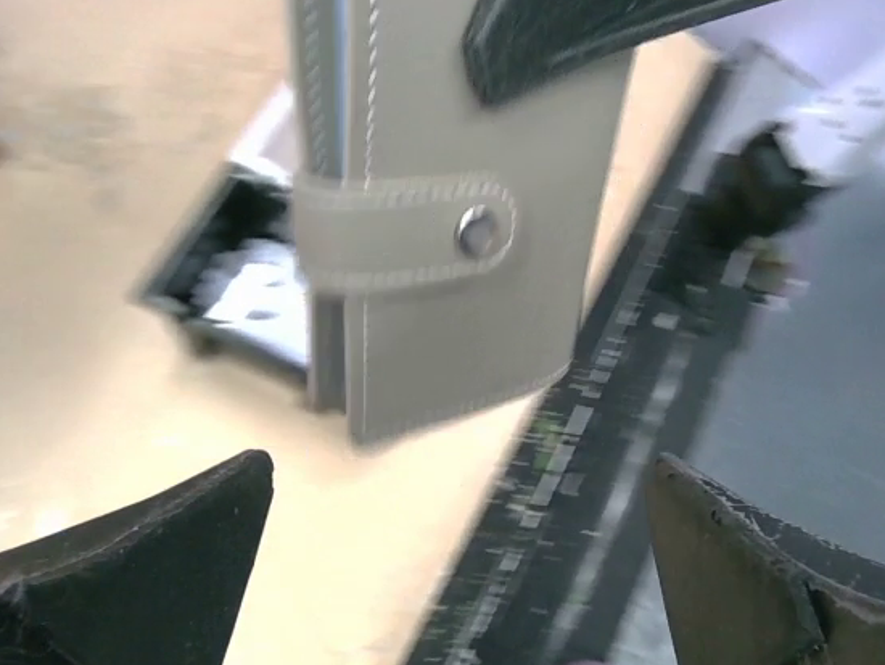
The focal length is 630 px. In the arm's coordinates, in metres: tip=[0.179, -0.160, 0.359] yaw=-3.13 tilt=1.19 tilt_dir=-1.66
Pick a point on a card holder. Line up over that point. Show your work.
Card holder: pixel (438, 277)
Going straight down, the gripper lands at: (358, 548)
Gap right in the picture ≈ -0.012 m, after correcting for the viewing angle (in raw pixels, the point is right of the landing spot)
Gap up in the picture ≈ 0.034 m
Picture right, in the arm's axes = (cos(yaw), sin(yaw)) = (cos(-3.13), sin(-3.13)) = (-1.000, -0.012)
Picture up, in the arm's axes = (-sin(yaw), cos(yaw)) = (0.012, -1.000)
Move = gap right * picture right + gap up * picture up = -0.012 * (-1.000, -0.012) + 0.034 * (0.012, -1.000) = (0.012, -0.034) m
Target = tip + move = (0.179, -0.160) + (0.012, -0.034) = (0.191, -0.194) m
Length of the move = sqrt(0.012^2 + (-0.034)^2) = 0.036 m
Already lined up (within 0.02 m)? 0.036 >= 0.02, so no
